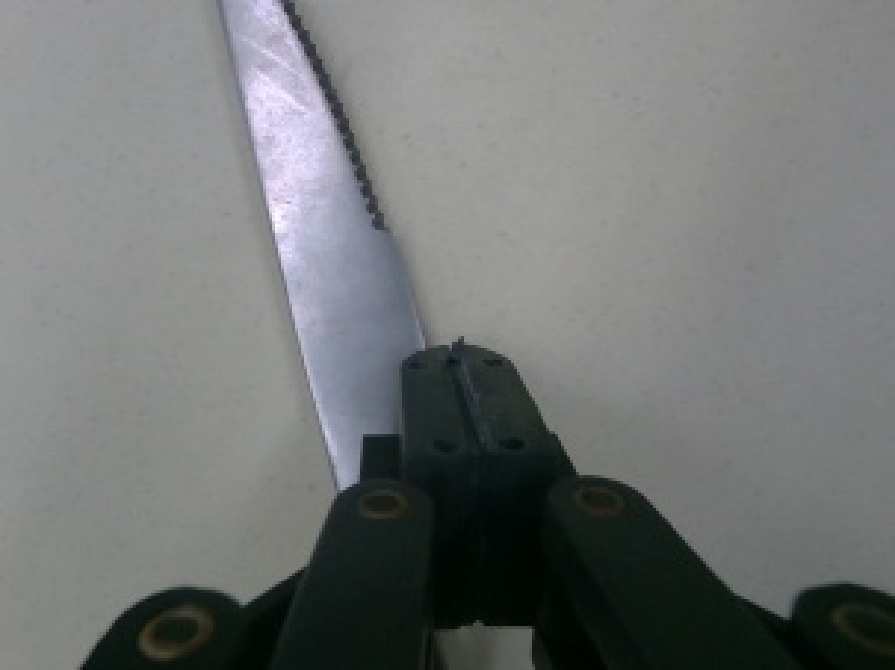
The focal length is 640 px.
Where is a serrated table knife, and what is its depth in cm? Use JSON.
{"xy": [326, 249], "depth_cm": 10.8}
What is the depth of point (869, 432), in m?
0.11
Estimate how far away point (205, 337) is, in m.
0.12
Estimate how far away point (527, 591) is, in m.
0.08
